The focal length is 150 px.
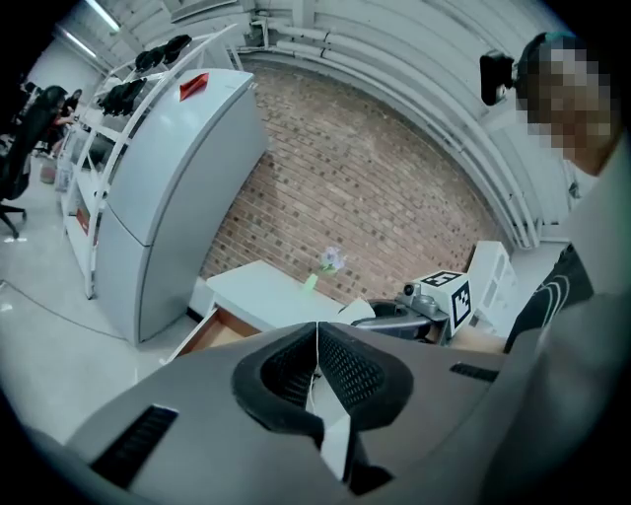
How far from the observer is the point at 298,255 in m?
1.10

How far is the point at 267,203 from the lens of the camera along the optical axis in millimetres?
1054

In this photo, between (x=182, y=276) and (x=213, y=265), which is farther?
(x=213, y=265)

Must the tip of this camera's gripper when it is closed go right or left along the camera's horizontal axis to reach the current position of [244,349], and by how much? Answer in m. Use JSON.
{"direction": "left", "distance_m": 0.044}

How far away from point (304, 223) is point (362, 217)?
0.45 meters

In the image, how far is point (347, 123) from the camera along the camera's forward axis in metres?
1.04

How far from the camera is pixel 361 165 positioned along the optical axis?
107.2 centimetres

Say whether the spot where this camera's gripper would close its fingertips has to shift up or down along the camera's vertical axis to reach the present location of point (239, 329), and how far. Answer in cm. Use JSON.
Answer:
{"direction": "down", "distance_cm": 29.6}

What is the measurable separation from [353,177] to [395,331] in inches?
46.02

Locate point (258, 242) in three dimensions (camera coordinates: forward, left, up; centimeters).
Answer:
(107.0, 42.7, 7.0)

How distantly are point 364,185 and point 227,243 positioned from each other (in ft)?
3.81

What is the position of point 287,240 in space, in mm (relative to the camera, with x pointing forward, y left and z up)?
(1083, 211, 84)

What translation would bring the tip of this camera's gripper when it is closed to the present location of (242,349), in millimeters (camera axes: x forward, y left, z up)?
(-48, 45, 4)

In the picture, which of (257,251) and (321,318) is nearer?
(321,318)

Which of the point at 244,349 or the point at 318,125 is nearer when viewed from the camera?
the point at 244,349

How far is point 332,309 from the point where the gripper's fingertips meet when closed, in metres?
0.89

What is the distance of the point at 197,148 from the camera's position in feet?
1.47

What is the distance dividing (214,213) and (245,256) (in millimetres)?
387

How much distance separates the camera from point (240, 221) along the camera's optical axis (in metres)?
1.05

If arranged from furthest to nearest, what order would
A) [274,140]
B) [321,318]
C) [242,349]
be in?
1. [274,140]
2. [321,318]
3. [242,349]

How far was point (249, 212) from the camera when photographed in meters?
1.05

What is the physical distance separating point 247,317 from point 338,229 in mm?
840

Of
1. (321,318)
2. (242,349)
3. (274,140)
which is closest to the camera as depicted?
(242,349)

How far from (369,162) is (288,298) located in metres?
1.18

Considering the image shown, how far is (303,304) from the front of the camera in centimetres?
77.1

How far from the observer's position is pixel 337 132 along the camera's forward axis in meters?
1.04

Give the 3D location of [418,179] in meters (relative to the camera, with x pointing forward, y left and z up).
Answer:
(1.109, -0.924, 0.655)
